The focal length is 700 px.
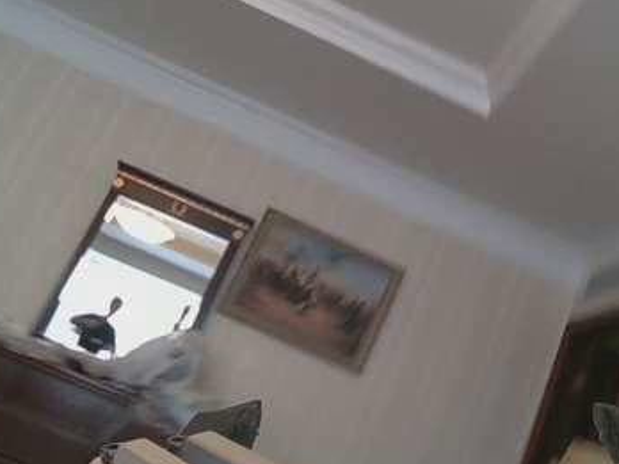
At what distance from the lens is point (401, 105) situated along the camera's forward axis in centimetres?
315.2

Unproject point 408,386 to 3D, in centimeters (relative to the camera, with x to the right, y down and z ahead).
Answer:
(50.9, 79.3, 352.1)

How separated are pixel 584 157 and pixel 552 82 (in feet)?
1.682

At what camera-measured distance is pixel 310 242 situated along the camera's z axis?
3.667m

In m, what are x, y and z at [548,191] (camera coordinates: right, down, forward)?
(1.159, -0.200, 3.278)

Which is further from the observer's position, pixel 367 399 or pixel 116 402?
pixel 367 399

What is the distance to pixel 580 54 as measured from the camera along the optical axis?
2.296 metres

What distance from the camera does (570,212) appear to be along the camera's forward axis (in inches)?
133.03

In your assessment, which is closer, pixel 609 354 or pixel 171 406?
pixel 171 406

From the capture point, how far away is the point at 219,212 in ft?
11.867

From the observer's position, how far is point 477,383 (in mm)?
3543

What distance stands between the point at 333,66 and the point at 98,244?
1458mm

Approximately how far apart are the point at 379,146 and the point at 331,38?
0.878 meters

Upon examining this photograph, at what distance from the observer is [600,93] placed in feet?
7.989

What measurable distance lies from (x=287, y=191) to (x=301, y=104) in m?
0.465

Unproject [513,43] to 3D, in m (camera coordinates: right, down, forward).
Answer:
(0.765, -0.709, 2.566)

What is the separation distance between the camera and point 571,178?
3075 mm

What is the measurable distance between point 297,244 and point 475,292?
3.214 ft

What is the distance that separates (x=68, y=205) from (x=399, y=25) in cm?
189.1

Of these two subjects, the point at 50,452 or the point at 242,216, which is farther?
the point at 242,216

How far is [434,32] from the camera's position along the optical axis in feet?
9.025
